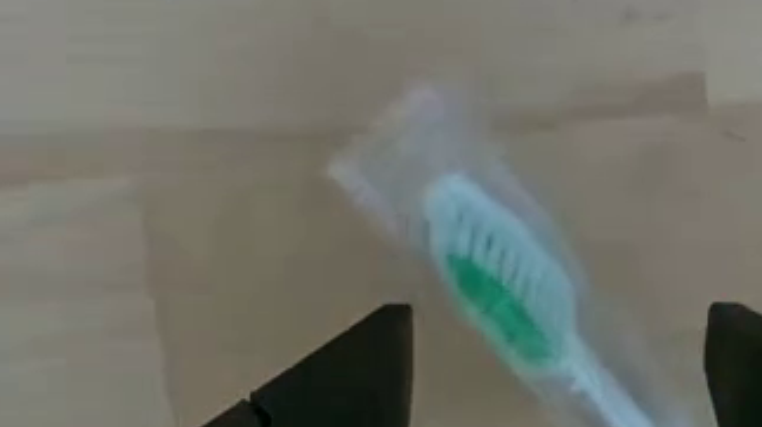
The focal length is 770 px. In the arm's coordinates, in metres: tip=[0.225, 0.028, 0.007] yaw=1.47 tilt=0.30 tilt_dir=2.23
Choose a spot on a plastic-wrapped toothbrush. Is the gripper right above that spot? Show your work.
Plastic-wrapped toothbrush: at (421, 173)
Going straight down, the gripper lands at: (528, 299)
Offset right in the image ≈ -0.017 m
Offset up in the image ≈ 0.021 m
Image right, in the arm's axes = (cos(yaw), sin(yaw)) = (cos(1.47), sin(1.47)) = (0.101, 0.995)
Image up, in the arm's axes = (-sin(yaw), cos(yaw)) = (-0.995, 0.101)
Move = offset right · image right + offset up · image up = -0.017 · (0.101, 0.995) + 0.021 · (-0.995, 0.101) = (-0.023, -0.015) m
Goal = tip + move = (0.225, 0.028) + (-0.023, -0.015) = (0.202, 0.013) m
Length of the move = √((-0.023)² + (-0.015)²) = 0.027 m
Lined up (within 0.02 m)? 0.027 ≥ 0.02, so no
